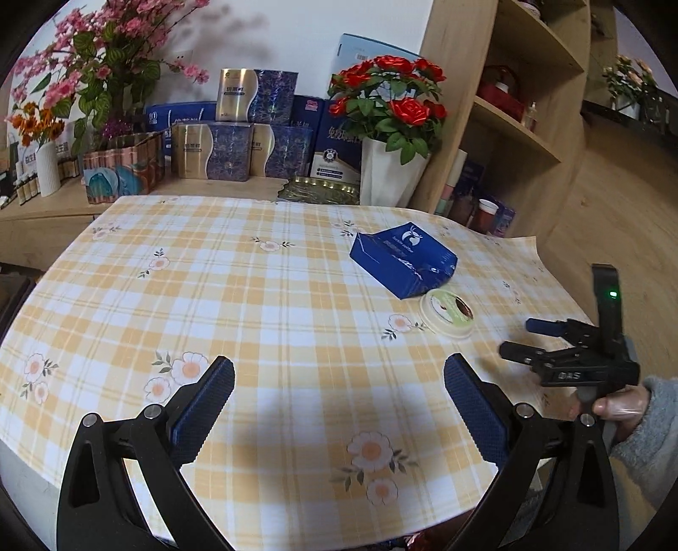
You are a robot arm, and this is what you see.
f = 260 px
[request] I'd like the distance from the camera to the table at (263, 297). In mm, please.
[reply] 295 millimeters.
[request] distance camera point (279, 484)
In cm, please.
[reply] 14.6 centimeters.
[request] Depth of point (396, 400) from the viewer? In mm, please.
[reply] 226 millimeters.
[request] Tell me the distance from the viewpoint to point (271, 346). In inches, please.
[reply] 9.7 inches.
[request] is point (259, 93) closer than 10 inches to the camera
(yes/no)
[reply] No.
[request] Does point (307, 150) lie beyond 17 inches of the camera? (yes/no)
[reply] Yes.
